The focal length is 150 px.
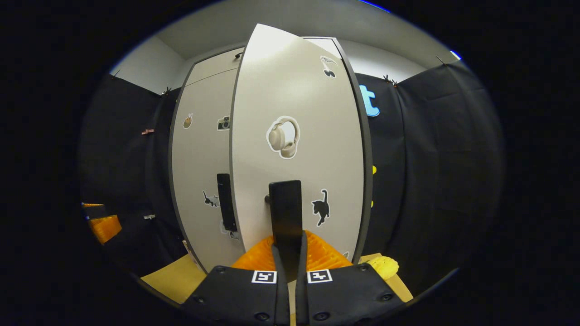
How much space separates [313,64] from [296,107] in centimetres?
9.0

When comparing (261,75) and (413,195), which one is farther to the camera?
(413,195)

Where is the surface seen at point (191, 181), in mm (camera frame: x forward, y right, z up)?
(213, -175, -30)

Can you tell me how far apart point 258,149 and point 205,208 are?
0.176 metres

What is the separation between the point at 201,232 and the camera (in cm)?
21.8

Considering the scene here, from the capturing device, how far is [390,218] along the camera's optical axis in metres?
0.590

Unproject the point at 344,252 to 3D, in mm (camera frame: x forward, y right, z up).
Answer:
(162, 76, -138)

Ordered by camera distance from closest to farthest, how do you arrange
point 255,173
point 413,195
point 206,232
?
point 255,173
point 206,232
point 413,195

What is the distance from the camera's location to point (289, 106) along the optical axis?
139 millimetres

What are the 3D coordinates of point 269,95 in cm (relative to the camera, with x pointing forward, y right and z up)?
(13.0, -2.2, 8.2)

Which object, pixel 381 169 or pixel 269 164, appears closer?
pixel 269 164

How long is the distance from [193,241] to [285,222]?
0.859ft

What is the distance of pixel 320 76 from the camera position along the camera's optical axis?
0.152 meters

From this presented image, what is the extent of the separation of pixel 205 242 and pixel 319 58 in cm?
40.9

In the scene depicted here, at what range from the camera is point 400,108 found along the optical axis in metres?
0.581

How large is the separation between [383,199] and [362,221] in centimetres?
56.5

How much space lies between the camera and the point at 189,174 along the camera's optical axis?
21.3 centimetres

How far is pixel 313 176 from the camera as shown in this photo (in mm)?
149

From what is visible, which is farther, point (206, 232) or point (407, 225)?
point (407, 225)

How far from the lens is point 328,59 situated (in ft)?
0.504

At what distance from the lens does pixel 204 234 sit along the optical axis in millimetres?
216

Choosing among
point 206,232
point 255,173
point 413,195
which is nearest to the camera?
point 255,173

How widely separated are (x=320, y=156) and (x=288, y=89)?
91mm
